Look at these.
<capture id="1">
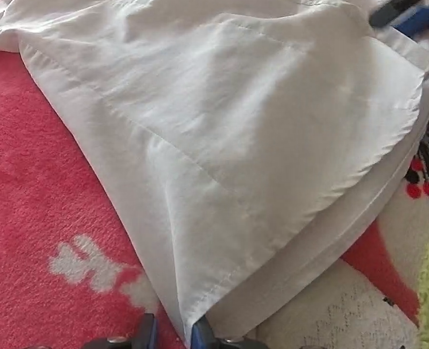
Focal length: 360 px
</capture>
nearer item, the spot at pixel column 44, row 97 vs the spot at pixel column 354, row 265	The spot at pixel column 354, row 265
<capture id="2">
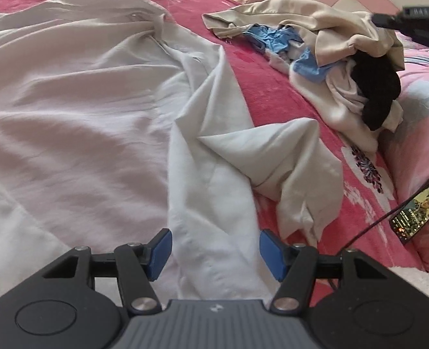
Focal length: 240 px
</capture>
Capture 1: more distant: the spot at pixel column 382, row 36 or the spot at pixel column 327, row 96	The spot at pixel column 382, row 36
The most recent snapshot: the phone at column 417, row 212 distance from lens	16.1 inches
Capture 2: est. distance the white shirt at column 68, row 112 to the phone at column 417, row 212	26.1 inches
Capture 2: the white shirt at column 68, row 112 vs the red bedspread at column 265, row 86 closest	The white shirt
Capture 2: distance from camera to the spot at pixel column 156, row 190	7.5 inches
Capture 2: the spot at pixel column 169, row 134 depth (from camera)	9.0 inches
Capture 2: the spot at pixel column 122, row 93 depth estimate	9.1 inches
